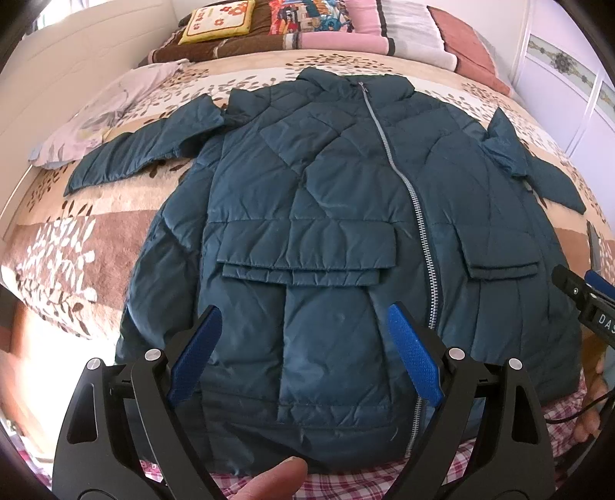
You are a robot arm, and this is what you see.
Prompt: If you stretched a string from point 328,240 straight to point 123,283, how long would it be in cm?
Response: The distance separating point 328,240 and point 123,283 is roughly 23.7 centimeters.

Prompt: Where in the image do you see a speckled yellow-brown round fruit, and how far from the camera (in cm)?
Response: I can't spot any speckled yellow-brown round fruit.

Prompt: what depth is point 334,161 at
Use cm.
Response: Point 334,161 appears at a camera distance of 23.4 centimeters.

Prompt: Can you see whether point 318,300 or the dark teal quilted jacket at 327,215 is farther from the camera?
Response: Comparing the dark teal quilted jacket at 327,215 and point 318,300, the more distant object is the dark teal quilted jacket at 327,215.

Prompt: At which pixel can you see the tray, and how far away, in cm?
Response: I can't spot any tray.

